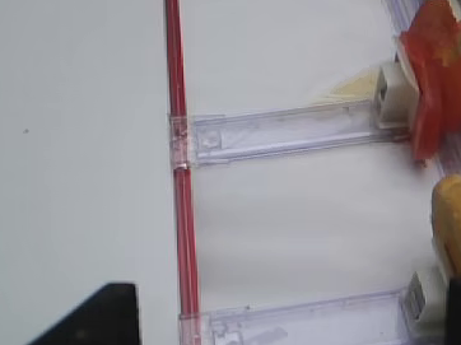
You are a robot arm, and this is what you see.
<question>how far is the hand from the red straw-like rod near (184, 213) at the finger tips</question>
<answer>260 mm</answer>
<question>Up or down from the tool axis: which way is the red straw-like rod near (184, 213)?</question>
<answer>down</answer>
